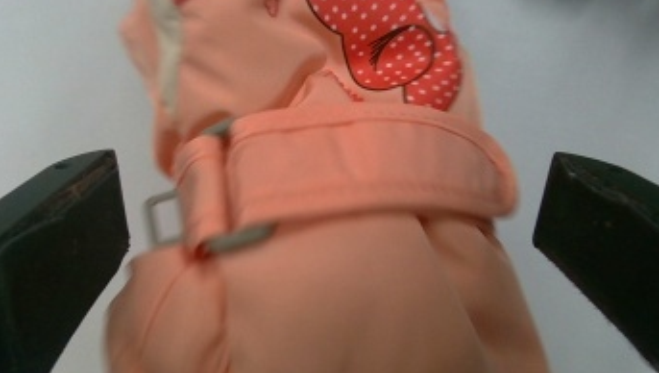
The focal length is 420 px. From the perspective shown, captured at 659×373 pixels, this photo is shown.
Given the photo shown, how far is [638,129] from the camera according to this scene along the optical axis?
0.595 ft

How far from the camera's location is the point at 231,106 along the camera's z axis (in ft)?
0.324

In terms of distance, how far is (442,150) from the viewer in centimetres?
9.5

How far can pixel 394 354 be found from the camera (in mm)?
78

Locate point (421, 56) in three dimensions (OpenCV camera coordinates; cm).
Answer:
(2.5, -3.5, 11.4)

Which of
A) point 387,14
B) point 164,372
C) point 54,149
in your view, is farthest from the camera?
point 54,149

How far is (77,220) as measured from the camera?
0.216ft

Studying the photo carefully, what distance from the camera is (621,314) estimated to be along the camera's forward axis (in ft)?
0.244

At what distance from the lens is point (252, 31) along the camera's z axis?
4.06 inches

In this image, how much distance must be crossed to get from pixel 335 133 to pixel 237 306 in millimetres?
41

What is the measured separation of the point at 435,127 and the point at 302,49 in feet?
0.126

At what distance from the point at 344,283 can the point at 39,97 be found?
0.162 meters

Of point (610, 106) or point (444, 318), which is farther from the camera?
point (610, 106)

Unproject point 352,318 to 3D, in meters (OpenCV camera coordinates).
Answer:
(0.004, 0.024, 0.078)

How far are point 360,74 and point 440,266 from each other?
0.054 metres

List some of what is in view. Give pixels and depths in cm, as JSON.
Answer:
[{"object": "strap", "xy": [358, 170], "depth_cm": 8.8}, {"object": "metal buckle", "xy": [154, 222], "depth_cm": 15.7}]

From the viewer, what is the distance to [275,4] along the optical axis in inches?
4.30
